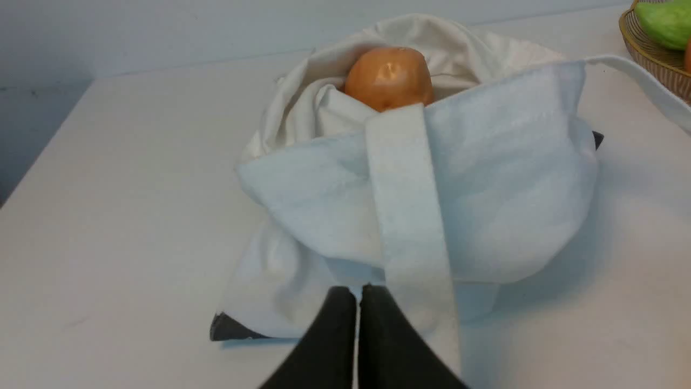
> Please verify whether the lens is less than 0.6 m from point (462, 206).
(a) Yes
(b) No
a
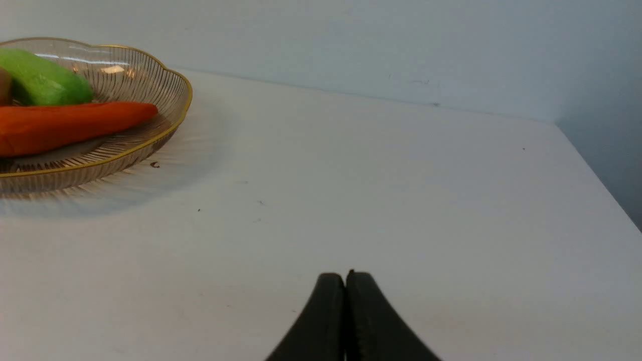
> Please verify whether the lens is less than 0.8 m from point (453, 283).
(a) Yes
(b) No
a
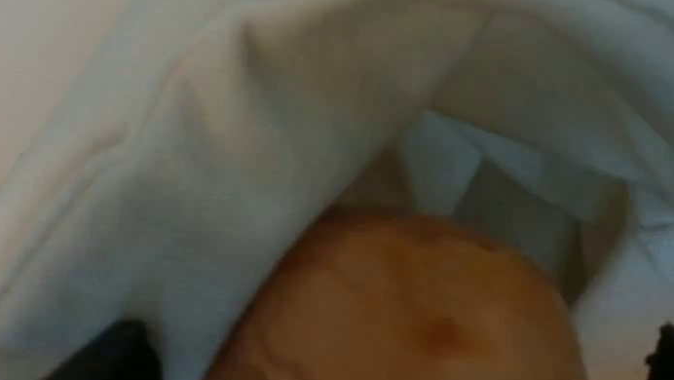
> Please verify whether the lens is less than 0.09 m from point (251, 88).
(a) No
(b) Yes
a
